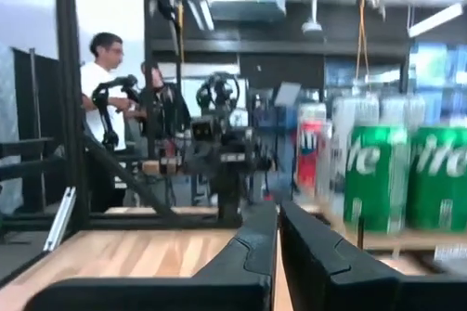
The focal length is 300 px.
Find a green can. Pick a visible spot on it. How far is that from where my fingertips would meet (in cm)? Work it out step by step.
Where the fingertips would meet: pixel (283, 215), depth ≈ 10.9 cm
Green can: pixel (379, 153), depth ≈ 29.9 cm
Ahead = object depth - fingertip depth = 29.9 - 10.9 = 19.0 cm
Right of the fingertips ≈ 11.5 cm
Down from the fingertips ≈ -2.9 cm
Total distance = sqrt(ahead^2 + right^2 + down^2) = sqrt(19.0^2 + 11.5^2 + (-2.9)^2) = 22.4 cm
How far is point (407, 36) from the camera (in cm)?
434.3
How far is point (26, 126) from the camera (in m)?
2.69
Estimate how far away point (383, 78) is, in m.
4.42
